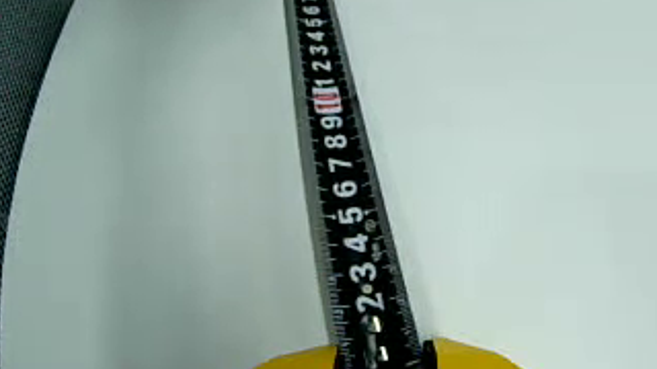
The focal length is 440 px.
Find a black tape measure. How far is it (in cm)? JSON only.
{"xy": [376, 337], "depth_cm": 11.5}
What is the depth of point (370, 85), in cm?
19.0
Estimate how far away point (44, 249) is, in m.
0.155
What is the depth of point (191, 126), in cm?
18.6
